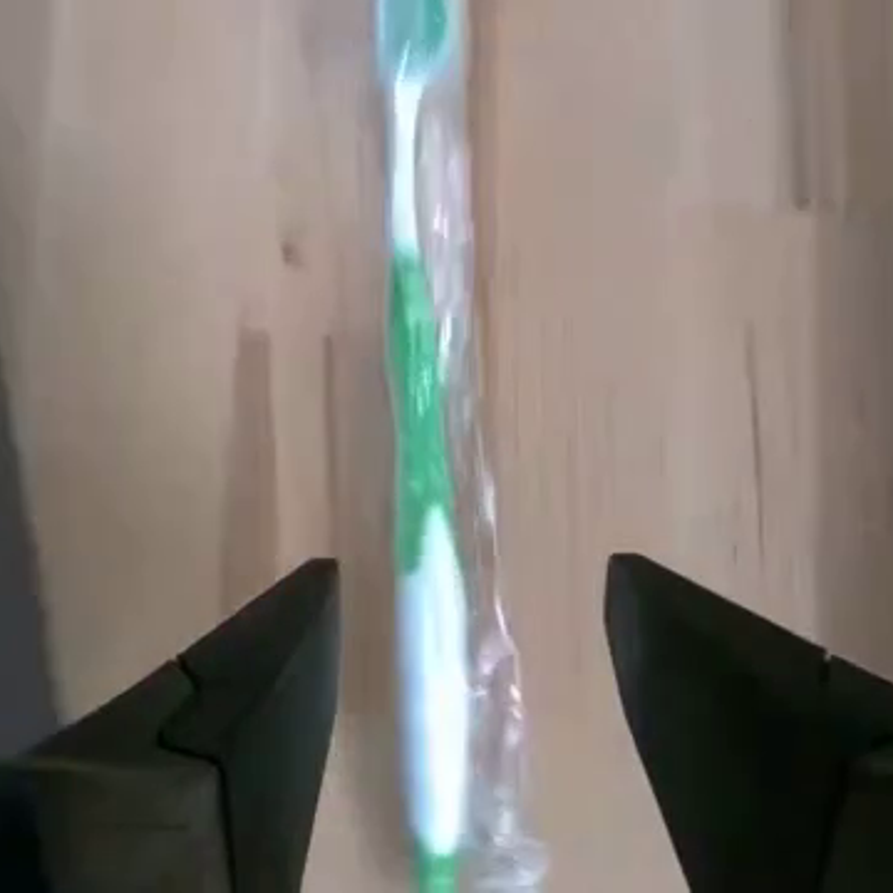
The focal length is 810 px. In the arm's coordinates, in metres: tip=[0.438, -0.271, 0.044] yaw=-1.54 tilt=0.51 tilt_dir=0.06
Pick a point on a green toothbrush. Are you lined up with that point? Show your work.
Green toothbrush: pixel (425, 497)
Going straight down, the gripper lands at: (466, 579)
Error right in the picture ≈ -0.008 m
Error up in the picture ≈ 0.016 m
Picture right, in the arm's axes = (cos(yaw), sin(yaw)) = (cos(-1.54), sin(-1.54)) = (0.031, -1.000)
Picture up, in the arm's axes = (-sin(yaw), cos(yaw)) = (1.000, 0.031)
Move = error right * picture right + error up * picture up = -0.008 * (0.031, -1.000) + 0.016 * (1.000, 0.031) = (0.016, 0.008) m
Goal = tip + move = (0.438, -0.271) + (0.016, 0.008) = (0.454, -0.263) m
Length of the move = sqrt(0.016^2 + 0.008^2) = 0.018 m
Lined up (within 0.02 m)? 0.018 < 0.02, so yes
